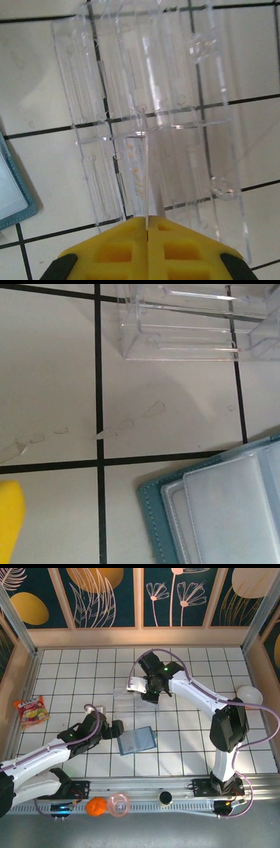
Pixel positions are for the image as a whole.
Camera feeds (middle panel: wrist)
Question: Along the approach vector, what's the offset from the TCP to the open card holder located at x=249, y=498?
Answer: 6.5 centimeters

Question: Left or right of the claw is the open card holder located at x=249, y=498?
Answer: Right

